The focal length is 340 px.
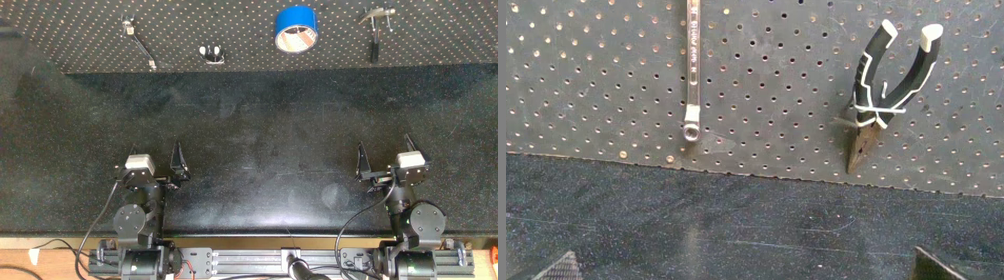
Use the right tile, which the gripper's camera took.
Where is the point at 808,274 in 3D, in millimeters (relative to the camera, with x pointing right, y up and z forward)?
(43, -108, 276)

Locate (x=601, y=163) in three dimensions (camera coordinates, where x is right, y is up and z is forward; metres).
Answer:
(-0.174, -0.027, 0.375)

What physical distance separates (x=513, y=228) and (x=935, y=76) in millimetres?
407

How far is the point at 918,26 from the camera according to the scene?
0.311m

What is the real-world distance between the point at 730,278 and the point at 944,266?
0.209 metres

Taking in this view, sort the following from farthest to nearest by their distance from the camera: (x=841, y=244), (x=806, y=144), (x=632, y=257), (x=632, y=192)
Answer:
(x=806, y=144) → (x=632, y=192) → (x=841, y=244) → (x=632, y=257)

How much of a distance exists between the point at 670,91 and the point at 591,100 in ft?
0.278

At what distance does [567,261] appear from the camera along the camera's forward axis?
0.300ft

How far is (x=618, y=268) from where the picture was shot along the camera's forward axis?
0.853 ft

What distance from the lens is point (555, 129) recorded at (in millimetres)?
359

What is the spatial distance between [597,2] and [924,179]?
0.377m

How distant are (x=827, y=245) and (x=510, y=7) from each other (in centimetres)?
36.3

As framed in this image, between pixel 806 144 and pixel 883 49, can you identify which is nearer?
pixel 883 49

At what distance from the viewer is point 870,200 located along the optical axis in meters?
0.366

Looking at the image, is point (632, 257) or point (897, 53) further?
point (897, 53)

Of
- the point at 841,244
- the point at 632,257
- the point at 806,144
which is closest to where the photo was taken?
the point at 632,257

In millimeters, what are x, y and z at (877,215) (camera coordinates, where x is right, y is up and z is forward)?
(121, -75, 347)

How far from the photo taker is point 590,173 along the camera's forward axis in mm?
356

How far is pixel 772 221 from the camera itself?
1.064 feet

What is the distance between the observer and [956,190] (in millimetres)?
388

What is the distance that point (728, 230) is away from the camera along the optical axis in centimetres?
30.9

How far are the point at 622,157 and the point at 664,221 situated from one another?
0.354ft
